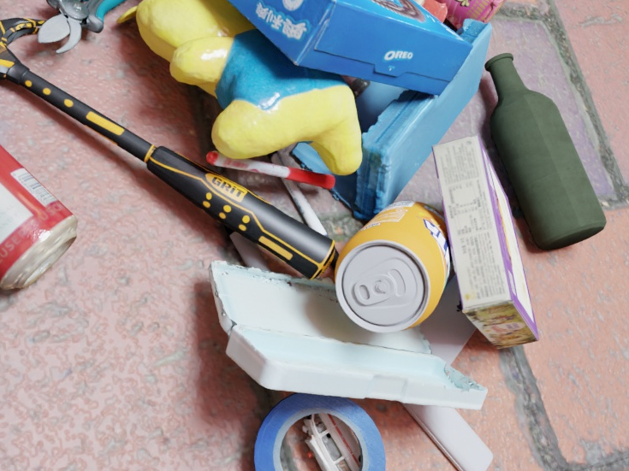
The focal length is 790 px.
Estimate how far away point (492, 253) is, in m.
0.643
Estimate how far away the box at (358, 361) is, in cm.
58.4
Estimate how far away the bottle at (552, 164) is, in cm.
80.2
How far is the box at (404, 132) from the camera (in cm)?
74.6
